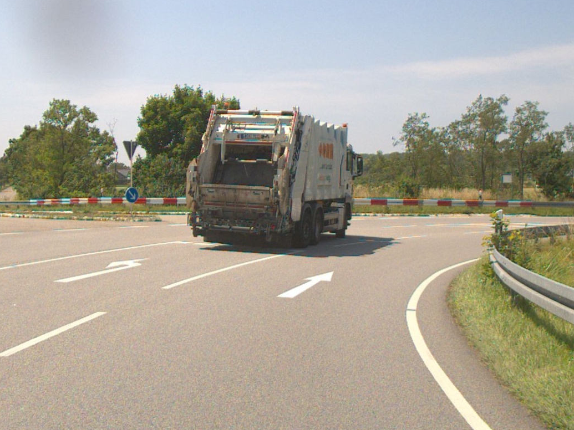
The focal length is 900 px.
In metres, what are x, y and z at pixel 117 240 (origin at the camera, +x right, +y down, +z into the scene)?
(-4.51, 0.65, 23.58)

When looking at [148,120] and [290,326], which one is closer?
[290,326]

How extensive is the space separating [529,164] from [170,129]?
27.3 m

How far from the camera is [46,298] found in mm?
12105

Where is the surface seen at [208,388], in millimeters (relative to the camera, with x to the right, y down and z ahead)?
(-618, 1302, 7056)

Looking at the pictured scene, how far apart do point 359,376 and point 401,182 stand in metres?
47.7

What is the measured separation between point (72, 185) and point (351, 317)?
60214mm

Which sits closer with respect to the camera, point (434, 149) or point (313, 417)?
point (313, 417)

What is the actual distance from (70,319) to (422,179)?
53078mm

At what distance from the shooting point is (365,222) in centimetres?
3961

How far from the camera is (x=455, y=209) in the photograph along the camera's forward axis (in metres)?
50.7

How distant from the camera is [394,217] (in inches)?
1763

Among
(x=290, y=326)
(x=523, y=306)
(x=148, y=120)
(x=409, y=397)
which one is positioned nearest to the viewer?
(x=409, y=397)

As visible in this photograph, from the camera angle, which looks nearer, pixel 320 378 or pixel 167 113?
pixel 320 378

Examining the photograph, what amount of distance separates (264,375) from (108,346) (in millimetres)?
1872

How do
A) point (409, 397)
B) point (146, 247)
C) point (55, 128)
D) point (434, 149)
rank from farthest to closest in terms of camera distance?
1. point (55, 128)
2. point (434, 149)
3. point (146, 247)
4. point (409, 397)

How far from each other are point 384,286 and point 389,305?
8.40 feet

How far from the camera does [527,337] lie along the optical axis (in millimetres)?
8957

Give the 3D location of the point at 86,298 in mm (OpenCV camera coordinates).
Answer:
(-2775, 1104, 12253)

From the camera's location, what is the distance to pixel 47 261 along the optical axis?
1729 cm

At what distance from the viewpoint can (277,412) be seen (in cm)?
634

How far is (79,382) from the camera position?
7.00 m

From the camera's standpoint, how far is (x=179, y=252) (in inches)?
828
